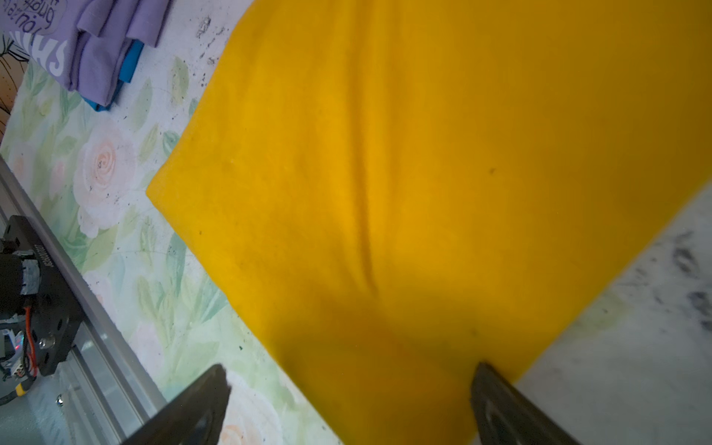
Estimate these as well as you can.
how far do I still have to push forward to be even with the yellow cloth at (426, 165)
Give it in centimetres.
4.0

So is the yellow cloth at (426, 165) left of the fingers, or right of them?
right

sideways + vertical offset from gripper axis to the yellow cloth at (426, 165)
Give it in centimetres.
right 3.3; up 6.5

